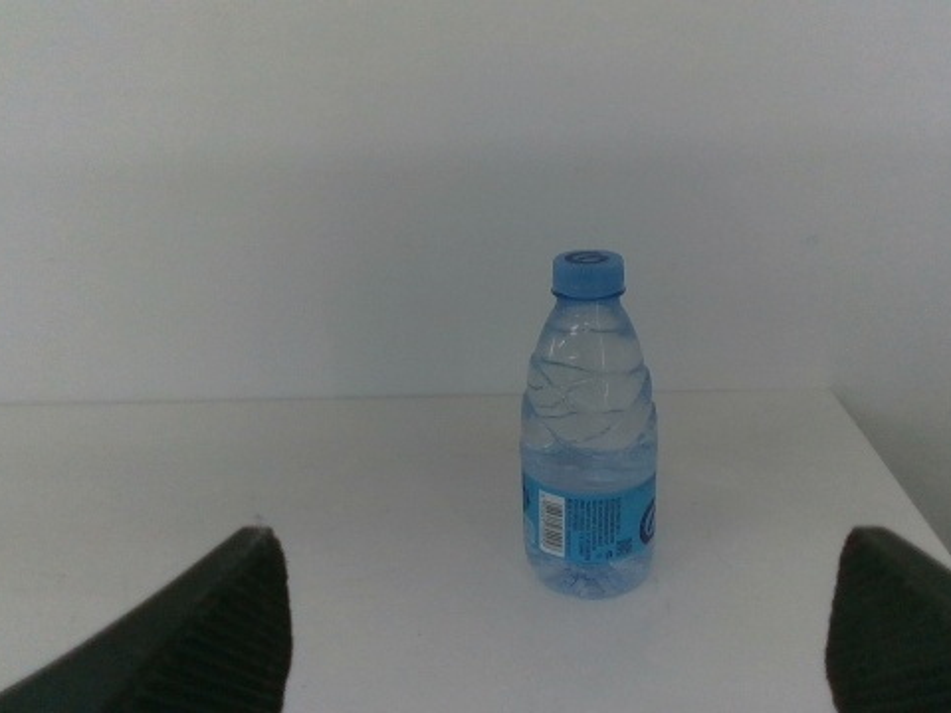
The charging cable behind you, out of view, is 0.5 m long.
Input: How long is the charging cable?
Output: 0.5 m long
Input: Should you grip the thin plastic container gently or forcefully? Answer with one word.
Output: Gently
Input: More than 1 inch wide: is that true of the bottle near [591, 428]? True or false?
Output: true
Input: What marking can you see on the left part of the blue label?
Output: There is a black and white barcode on it.
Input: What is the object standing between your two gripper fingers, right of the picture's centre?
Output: It is a clear plastic water bottle with a blue cap.
